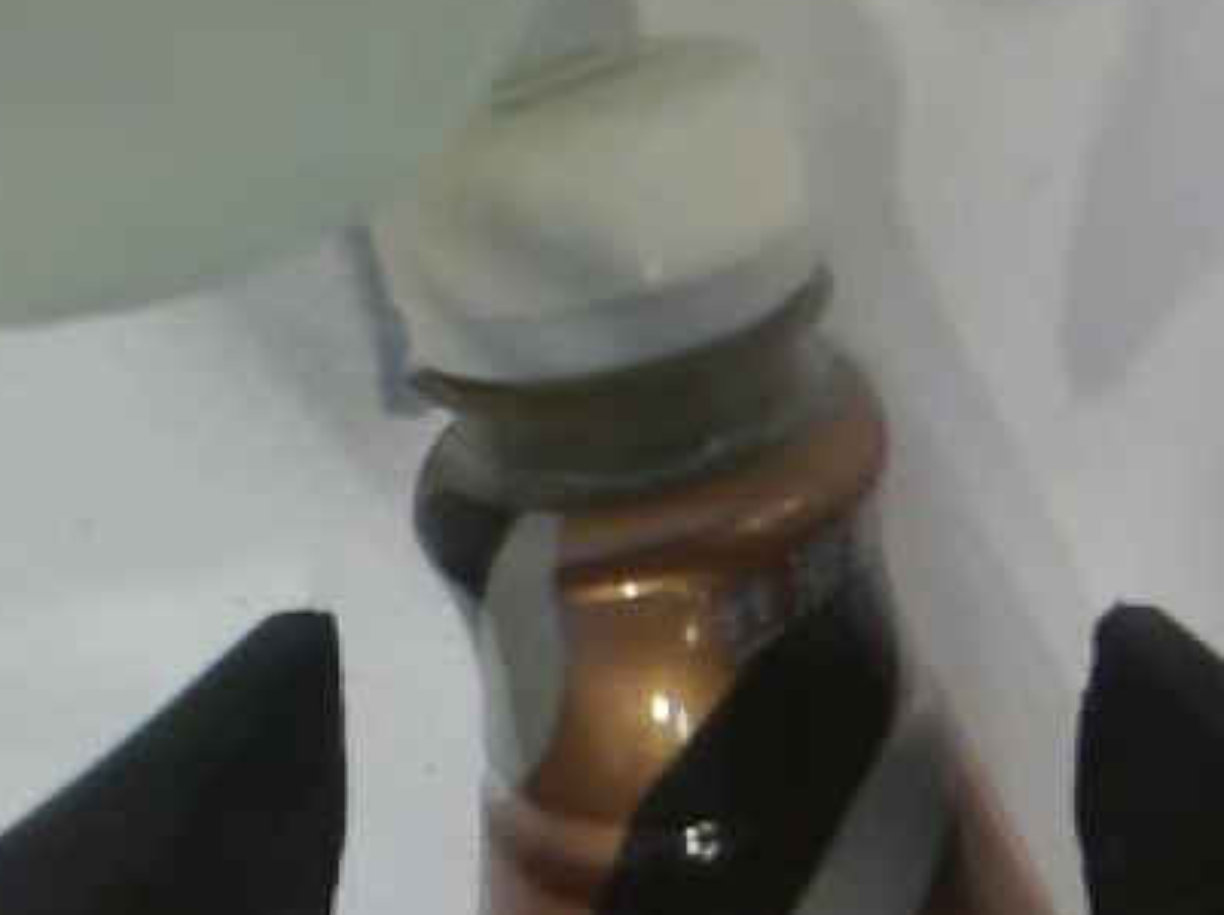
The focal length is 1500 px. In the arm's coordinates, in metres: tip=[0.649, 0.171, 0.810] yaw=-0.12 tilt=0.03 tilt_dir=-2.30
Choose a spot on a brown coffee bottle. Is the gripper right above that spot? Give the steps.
Brown coffee bottle: pixel (758, 892)
Spot straight below the gripper: (717, 718)
Gap right in the picture ≈ 0.003 m
Gap up in the picture ≈ -0.005 m
Picture right, in the arm's axes = (cos(yaw), sin(yaw)) = (cos(-0.12), sin(-0.12)) = (0.993, -0.120)
Picture up, in the arm's axes = (-sin(yaw), cos(yaw)) = (0.120, 0.993)
Move = gap right × picture right + gap up × picture up = 0.003 × (0.993, -0.120) + (-0.005) × (0.120, 0.993) = (0.002, -0.005) m
New position = tip + move = (0.649, 0.171) + (0.002, -0.005) = (0.651, 0.166) m
Distance to move = √(0.002² + (-0.005)²) = 0.005 m
Lined up (within 0.02 m)? 0.005 < 0.02, so yes
